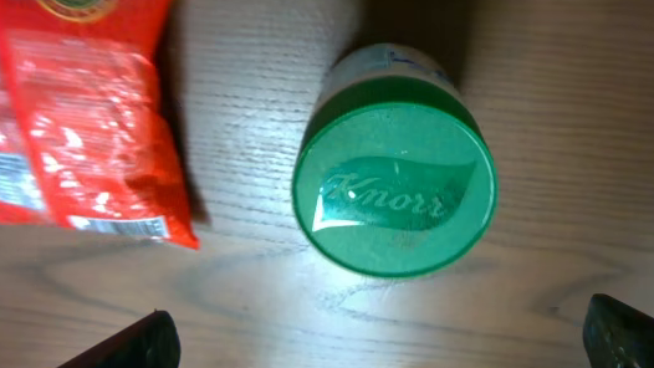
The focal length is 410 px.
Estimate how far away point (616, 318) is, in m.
0.083
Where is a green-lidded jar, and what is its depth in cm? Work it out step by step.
Position in the image: (394, 185)
Endpoints: (295, 211), (474, 121)
Size in the image = sqrt((474 - 295)**2 + (211 - 121)**2) = 200 px
Real size ~ 6.1 cm
Distance = focal length * real size / size in the image = 410 * 6.1 / 200 = 12.5 cm
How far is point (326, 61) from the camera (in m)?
0.187
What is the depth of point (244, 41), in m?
0.183
